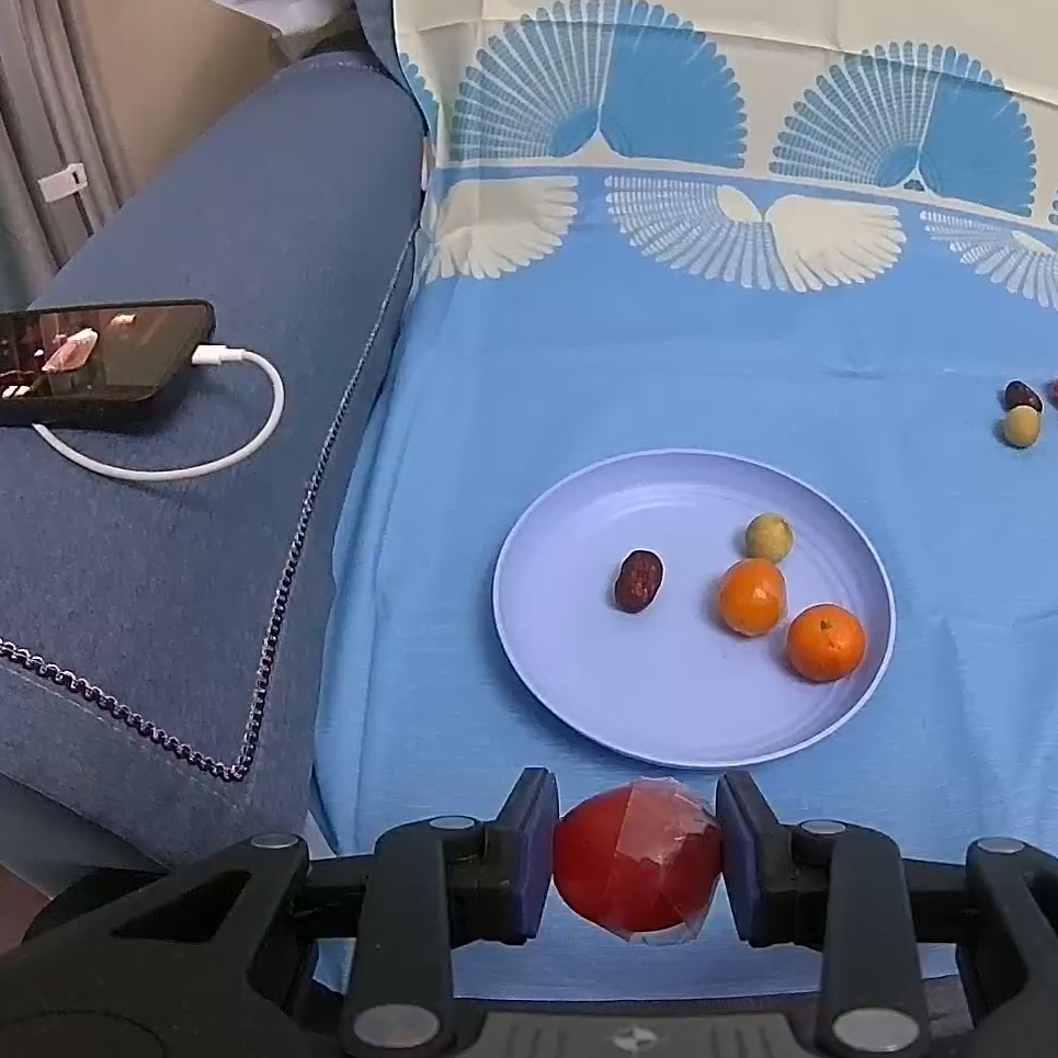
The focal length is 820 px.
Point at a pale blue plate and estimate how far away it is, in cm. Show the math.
Position in the image: (662, 687)
Edge pixels: (493, 609), (894, 609)
Size in the image = 894 - 493 = 401 px
True size: about 20.1 cm
Depth = focal length * true size / size in the image = 820 * 20.1 / 401 = 41.1 cm
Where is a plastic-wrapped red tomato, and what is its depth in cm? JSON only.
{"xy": [638, 851], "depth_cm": 12.9}
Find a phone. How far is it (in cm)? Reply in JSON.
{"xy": [90, 365], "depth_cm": 28.2}
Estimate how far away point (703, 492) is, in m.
0.467
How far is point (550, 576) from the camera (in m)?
0.425
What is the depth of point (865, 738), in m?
0.375
